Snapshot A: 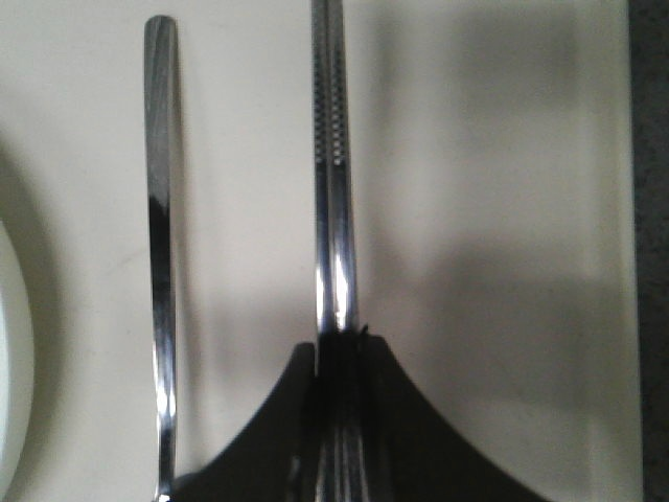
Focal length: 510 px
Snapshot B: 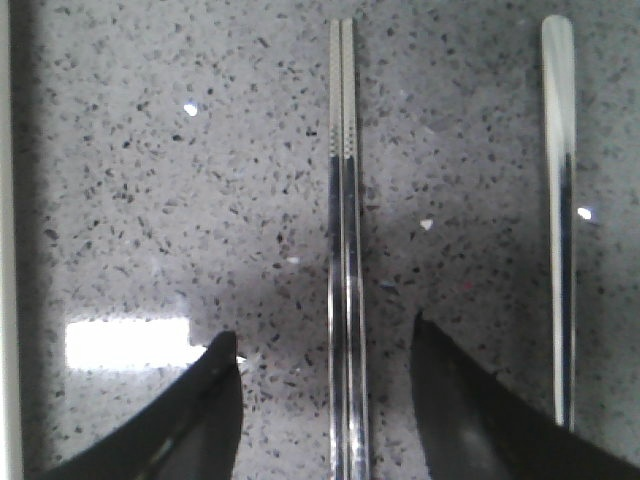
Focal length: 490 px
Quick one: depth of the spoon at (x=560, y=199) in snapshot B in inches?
5.6

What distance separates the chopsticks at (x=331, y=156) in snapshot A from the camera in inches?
4.6

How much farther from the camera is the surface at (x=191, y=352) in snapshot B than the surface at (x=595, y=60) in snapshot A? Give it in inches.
0.9

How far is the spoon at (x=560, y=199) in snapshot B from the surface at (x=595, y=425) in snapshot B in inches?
2.7

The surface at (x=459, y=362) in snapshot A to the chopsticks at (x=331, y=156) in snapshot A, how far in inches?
2.7

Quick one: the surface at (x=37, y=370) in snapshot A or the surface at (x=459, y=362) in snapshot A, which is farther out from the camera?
surface at (x=37, y=370) in snapshot A

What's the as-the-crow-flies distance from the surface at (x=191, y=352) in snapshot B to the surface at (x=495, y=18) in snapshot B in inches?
5.3

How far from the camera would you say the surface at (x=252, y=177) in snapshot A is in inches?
6.0

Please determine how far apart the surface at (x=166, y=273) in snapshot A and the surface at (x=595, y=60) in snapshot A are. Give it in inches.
5.2

